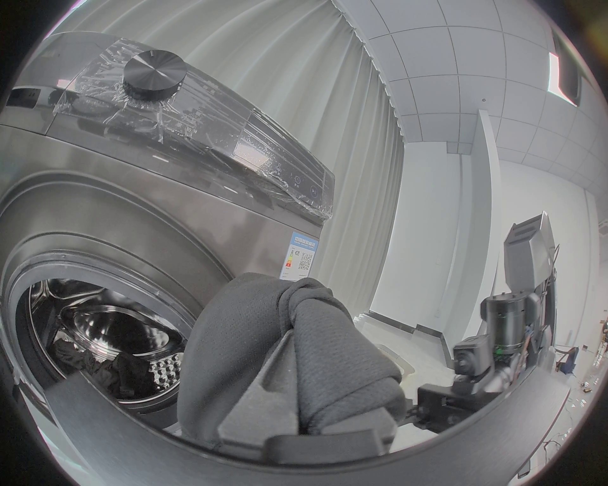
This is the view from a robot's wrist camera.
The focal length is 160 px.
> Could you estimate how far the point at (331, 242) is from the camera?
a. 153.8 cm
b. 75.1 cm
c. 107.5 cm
c.
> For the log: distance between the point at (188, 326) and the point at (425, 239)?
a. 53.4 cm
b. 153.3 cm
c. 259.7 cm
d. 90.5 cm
c.
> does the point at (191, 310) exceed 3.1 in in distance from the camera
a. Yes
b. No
a.
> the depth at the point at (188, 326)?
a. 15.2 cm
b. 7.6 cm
a.
